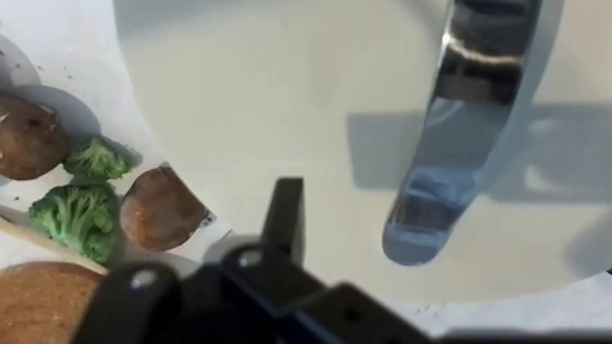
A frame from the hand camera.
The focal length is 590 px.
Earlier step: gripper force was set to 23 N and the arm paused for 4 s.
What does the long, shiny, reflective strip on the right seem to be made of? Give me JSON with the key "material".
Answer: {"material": "metal"}
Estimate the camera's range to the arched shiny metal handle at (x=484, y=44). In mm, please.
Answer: 138
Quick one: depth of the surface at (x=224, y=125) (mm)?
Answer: 182
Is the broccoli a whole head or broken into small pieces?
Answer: In small pieces
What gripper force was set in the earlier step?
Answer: The gripper force was set to 23 N.
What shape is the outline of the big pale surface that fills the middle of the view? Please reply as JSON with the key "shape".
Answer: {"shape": "round"}
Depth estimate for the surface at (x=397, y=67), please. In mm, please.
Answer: 165
